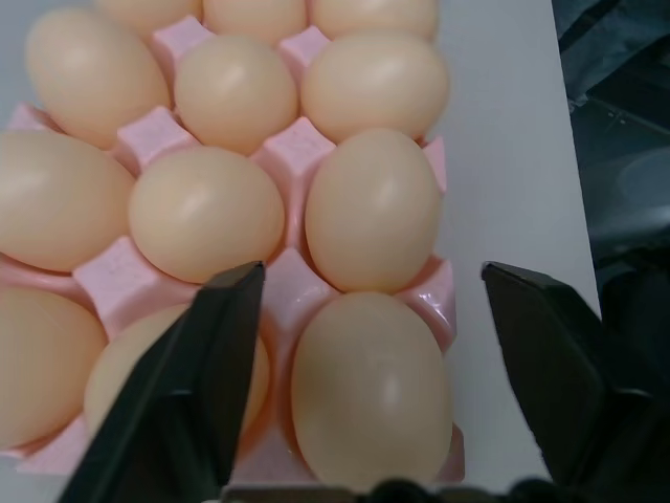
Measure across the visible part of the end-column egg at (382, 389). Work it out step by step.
Actual size ~ 3.7 cm
Edges: (291, 399), (448, 383)
Size in the image = sqrt((448 - 291)**2 + (399 - 383)**2) = 158 px
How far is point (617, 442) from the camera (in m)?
0.063
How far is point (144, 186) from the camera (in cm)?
10.2
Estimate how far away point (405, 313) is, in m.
0.103
